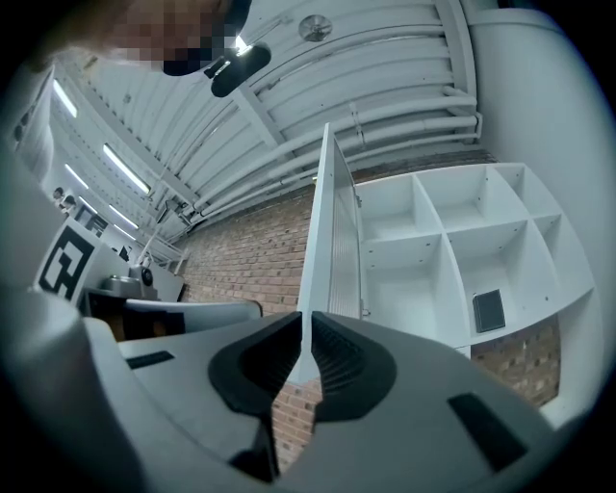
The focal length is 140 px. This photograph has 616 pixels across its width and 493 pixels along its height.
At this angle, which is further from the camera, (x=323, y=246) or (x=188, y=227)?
(x=188, y=227)

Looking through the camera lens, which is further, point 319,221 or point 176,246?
point 176,246

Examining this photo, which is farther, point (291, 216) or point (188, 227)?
point (188, 227)

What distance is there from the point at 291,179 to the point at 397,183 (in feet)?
3.262

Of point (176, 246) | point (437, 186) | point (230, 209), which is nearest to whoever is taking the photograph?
point (437, 186)

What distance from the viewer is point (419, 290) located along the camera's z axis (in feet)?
1.578

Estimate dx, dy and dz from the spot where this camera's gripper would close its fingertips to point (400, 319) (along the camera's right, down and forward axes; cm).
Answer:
(36.2, 23.7, 35.5)

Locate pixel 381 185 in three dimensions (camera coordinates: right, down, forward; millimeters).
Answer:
(332, -260, 588)

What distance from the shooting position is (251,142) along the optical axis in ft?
4.500

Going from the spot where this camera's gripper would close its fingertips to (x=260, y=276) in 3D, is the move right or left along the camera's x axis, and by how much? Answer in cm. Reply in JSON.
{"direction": "left", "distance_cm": 33.9}

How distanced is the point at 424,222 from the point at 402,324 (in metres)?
0.404

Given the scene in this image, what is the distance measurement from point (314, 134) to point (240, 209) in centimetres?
139.9

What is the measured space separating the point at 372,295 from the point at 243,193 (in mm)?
1597

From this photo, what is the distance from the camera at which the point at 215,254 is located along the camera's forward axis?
60.84 inches

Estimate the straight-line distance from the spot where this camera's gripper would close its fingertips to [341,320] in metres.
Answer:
0.034

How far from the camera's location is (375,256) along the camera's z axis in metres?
0.510

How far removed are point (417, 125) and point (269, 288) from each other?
1546 mm

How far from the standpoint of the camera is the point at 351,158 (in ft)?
3.508

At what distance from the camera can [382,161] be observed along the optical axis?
107.4 centimetres

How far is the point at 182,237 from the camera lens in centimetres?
280.7

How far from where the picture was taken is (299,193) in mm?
1392

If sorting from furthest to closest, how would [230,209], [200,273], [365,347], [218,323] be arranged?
1. [230,209]
2. [200,273]
3. [218,323]
4. [365,347]

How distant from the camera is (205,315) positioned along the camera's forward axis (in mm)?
83

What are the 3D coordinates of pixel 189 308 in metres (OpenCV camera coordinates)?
(-0.078, 0.043, 0.076)

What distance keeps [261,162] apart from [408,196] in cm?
119.5

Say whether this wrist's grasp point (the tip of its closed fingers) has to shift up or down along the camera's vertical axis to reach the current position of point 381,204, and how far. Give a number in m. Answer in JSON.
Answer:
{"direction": "up", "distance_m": 0.248}

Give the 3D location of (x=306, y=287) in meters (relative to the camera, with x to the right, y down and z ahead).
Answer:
(-0.001, 0.045, 0.144)
